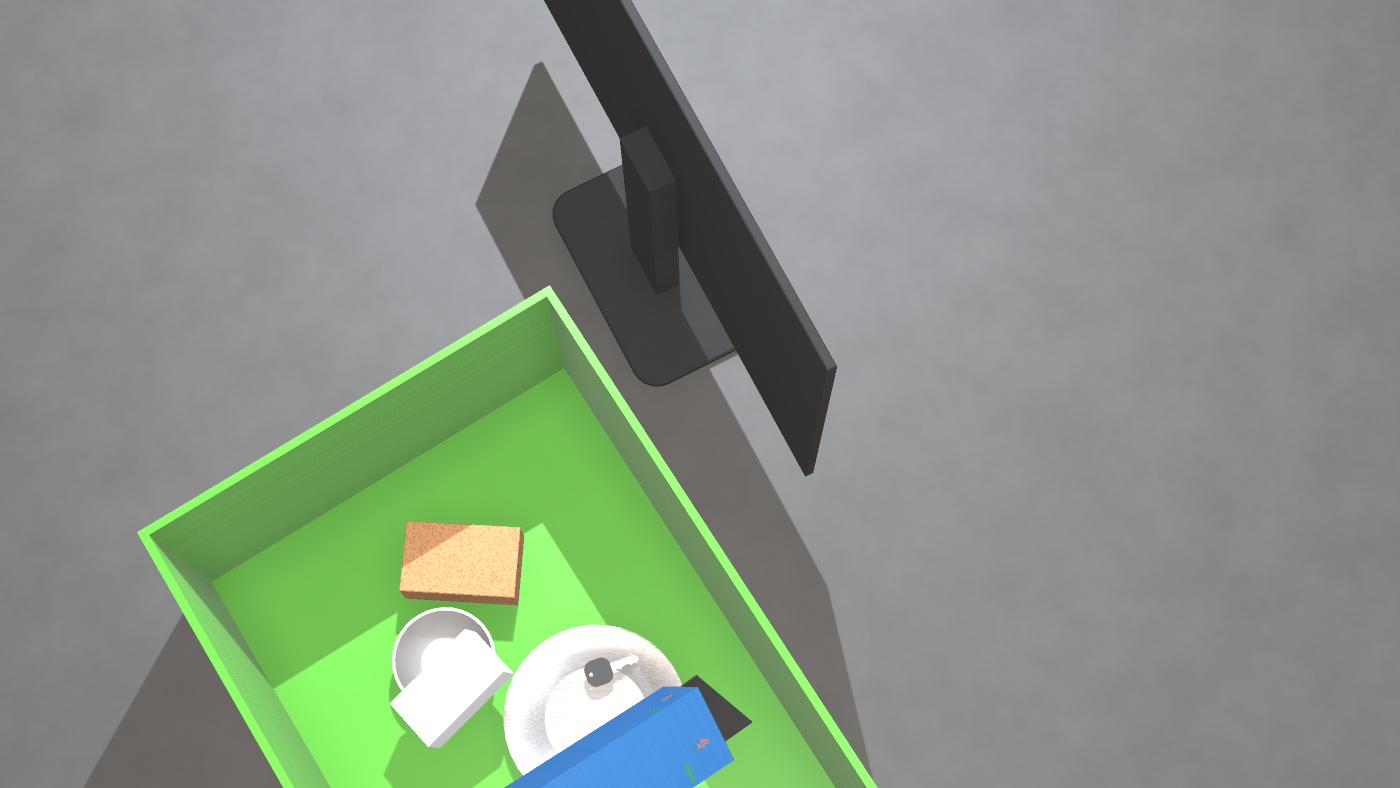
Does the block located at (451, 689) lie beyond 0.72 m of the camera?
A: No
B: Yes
B
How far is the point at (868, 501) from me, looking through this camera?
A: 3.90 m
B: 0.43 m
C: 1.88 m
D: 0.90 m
C
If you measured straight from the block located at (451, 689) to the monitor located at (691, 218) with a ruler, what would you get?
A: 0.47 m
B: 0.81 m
A
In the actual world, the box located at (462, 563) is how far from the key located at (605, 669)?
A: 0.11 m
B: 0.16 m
B
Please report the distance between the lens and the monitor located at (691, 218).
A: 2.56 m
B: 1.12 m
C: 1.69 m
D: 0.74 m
C
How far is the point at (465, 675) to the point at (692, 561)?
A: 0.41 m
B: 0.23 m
B
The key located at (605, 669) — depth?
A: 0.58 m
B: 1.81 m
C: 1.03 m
B
